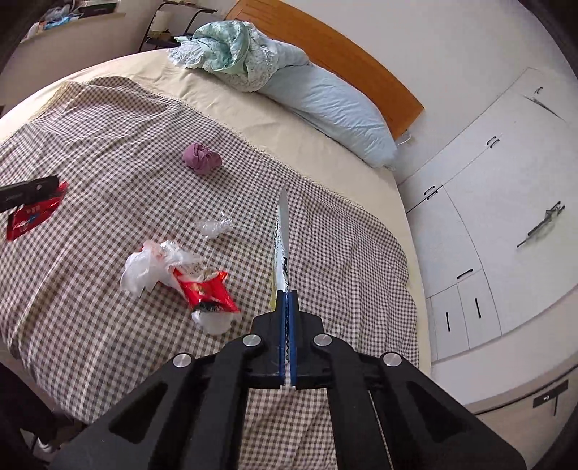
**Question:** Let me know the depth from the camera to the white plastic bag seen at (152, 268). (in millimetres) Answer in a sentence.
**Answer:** The depth of the white plastic bag seen at (152, 268) is 278 mm.

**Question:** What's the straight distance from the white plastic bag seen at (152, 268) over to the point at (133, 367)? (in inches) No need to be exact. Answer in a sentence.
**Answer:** The real-world distance between the white plastic bag seen at (152, 268) and the point at (133, 367) is approximately 6 in.

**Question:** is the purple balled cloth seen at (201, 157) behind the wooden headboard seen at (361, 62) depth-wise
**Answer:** no

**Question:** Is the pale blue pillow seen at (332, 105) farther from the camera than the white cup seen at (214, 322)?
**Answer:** yes

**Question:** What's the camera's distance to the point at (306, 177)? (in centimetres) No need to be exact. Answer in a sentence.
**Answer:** The distance from the camera to the point at (306, 177) is 73 cm.

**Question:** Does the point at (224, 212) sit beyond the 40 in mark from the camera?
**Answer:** no

